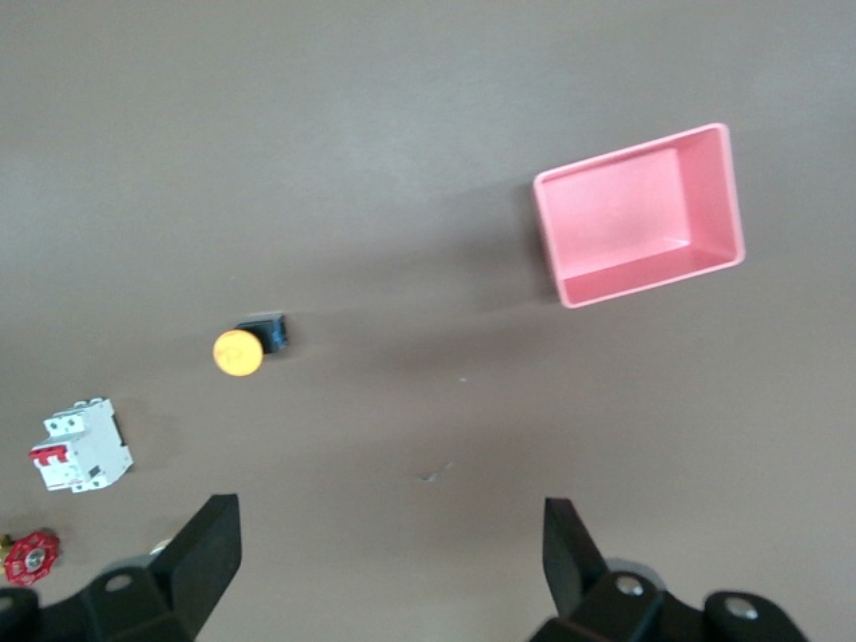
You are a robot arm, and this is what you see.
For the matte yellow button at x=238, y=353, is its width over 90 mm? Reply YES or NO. NO
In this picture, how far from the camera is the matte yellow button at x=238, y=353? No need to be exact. 418 mm
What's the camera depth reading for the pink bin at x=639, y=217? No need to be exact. 462 mm
